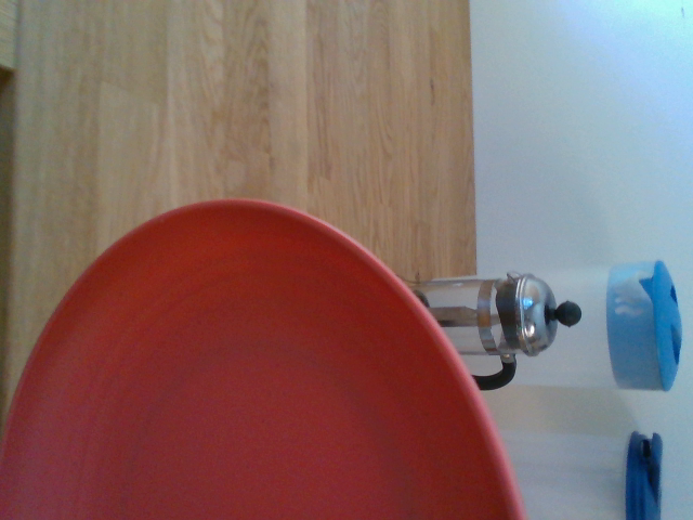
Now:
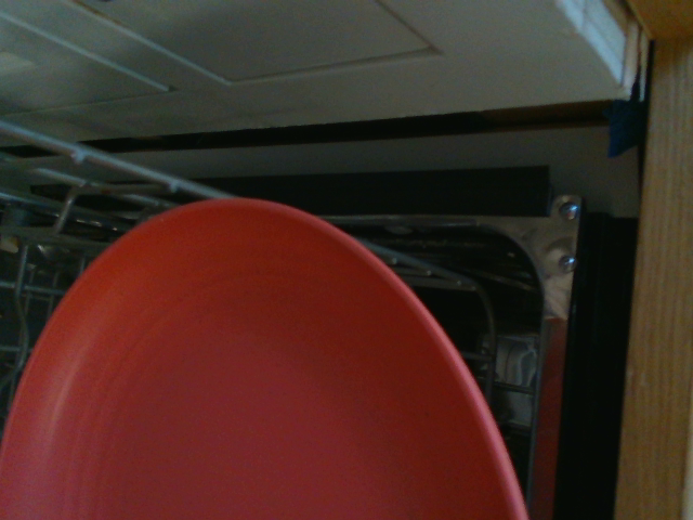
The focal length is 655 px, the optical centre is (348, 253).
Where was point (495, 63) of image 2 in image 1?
out of view
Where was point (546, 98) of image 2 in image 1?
out of view
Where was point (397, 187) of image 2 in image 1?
out of view
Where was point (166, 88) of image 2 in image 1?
out of view
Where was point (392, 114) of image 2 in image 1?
out of view
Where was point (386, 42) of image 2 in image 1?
out of view
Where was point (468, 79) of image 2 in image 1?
out of view
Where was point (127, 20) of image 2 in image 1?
out of view
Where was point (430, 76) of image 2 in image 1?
out of view
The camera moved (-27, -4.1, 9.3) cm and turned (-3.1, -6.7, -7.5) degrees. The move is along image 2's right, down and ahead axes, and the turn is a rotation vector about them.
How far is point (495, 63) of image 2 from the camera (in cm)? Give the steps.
In image 1: out of view, so can't triangulate
Estimated depth ≈ 26.9 cm
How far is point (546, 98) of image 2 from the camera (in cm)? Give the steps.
In image 1: out of view, so can't triangulate
Estimated depth ≈ 28.9 cm
